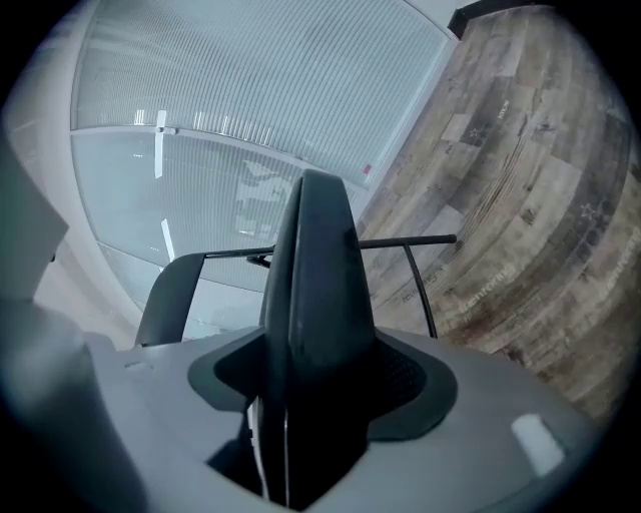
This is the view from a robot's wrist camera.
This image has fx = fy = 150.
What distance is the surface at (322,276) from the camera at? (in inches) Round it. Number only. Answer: 4
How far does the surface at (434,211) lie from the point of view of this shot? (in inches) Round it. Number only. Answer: 18
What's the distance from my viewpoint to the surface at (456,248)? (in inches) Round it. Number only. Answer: 15
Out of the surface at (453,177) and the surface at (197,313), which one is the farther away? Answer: surface at (197,313)
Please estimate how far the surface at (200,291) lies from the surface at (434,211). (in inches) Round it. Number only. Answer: 77
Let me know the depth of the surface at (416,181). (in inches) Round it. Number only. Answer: 22
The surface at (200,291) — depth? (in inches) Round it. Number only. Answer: 52
